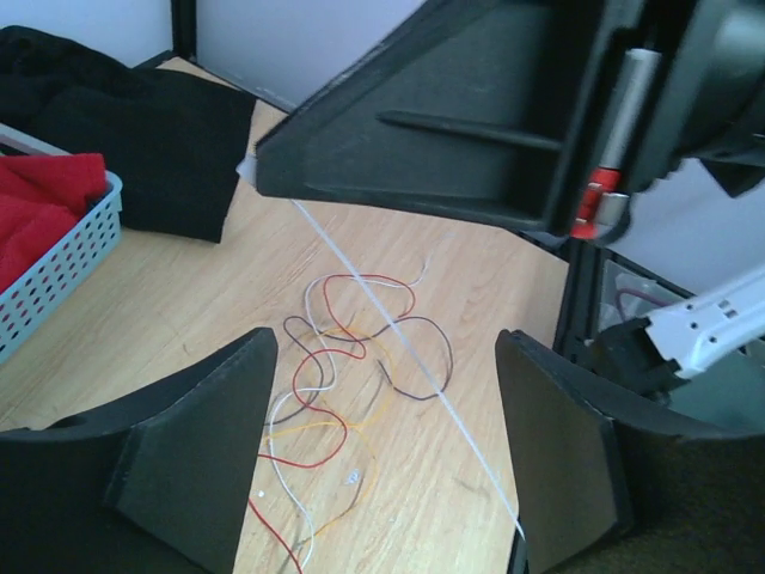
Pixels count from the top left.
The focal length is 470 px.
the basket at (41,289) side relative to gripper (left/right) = Left
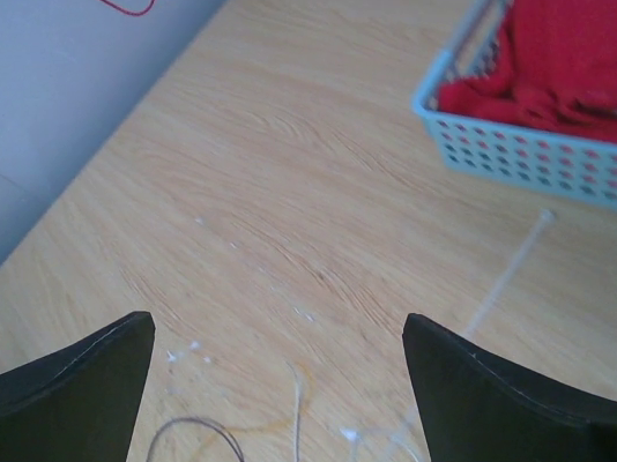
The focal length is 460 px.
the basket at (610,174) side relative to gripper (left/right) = Right
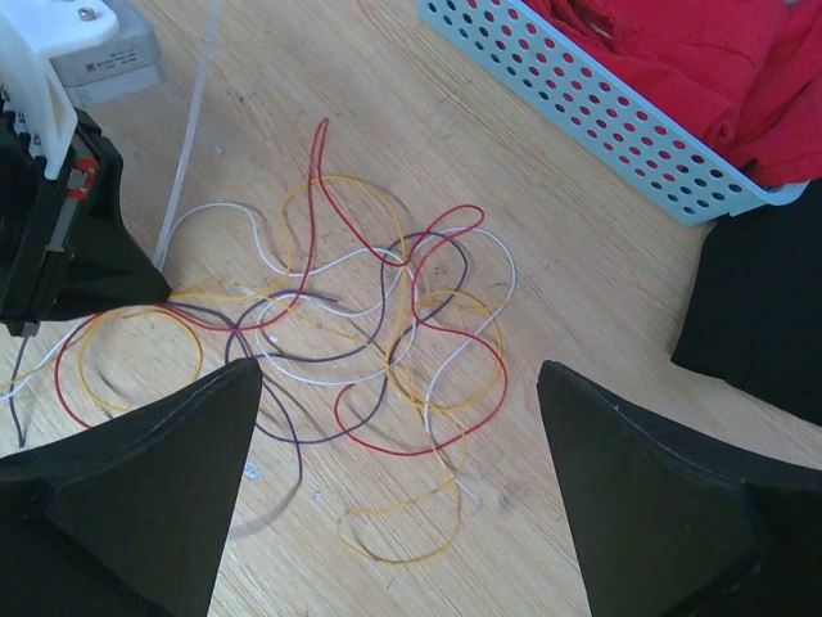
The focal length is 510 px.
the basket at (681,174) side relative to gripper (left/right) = Right
